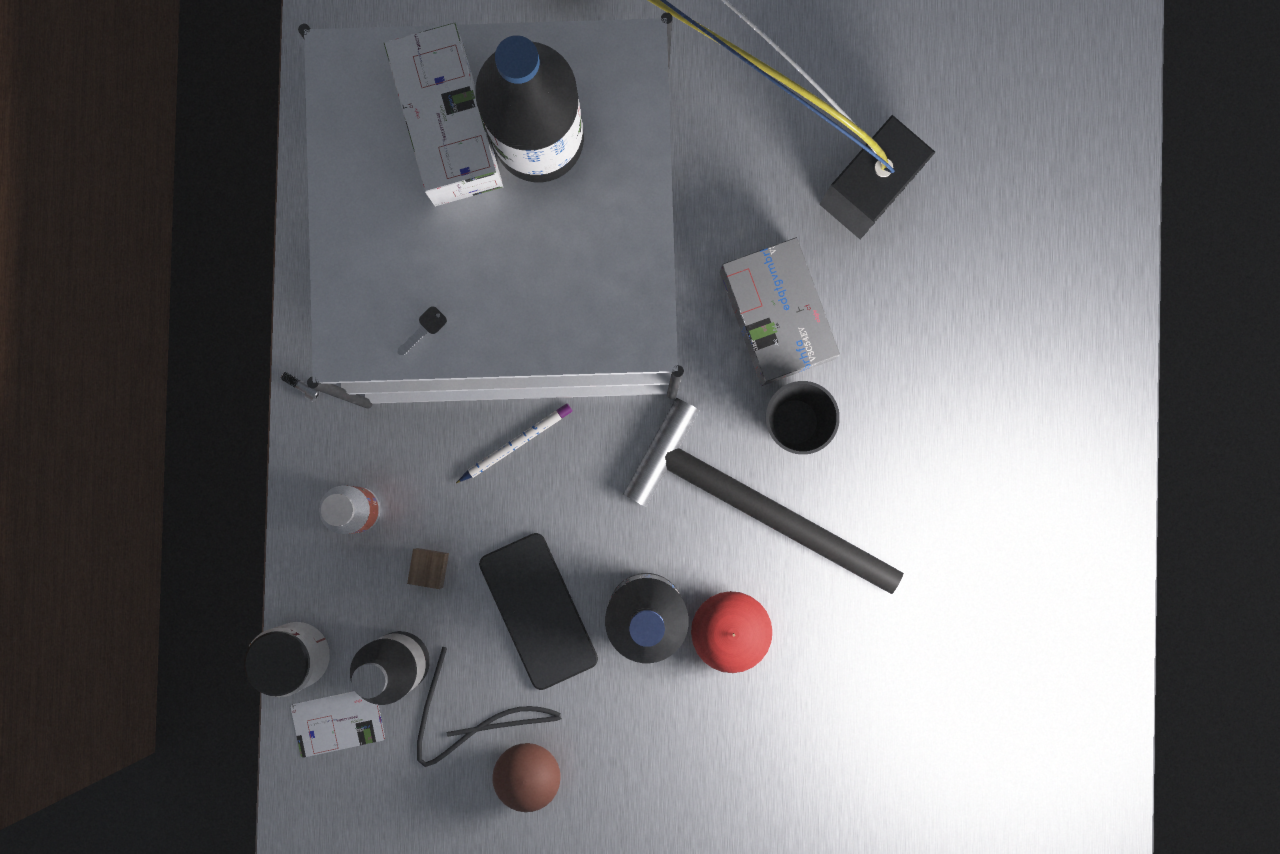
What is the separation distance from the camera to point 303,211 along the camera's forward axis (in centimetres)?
202.0

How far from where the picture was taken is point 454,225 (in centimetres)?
168.0

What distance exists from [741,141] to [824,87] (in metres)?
0.100

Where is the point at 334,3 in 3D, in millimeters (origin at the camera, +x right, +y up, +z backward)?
(-309, 428, -2028)

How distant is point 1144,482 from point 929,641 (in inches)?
10.56

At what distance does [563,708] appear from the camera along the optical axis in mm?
1999

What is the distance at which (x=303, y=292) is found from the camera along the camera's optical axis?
2.016m

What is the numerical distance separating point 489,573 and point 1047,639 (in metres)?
0.560

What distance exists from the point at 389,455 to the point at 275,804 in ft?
1.197

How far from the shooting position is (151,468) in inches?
110.77

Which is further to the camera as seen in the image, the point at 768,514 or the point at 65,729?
the point at 65,729

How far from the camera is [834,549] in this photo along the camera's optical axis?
6.497 ft

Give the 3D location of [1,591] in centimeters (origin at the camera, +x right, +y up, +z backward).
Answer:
(-68.9, -17.7, -216.4)

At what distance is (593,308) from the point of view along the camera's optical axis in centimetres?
167.7

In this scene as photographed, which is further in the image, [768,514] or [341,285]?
[768,514]

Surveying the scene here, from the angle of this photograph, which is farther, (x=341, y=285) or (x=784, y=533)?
(x=784, y=533)

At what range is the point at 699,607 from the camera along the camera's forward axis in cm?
197.0
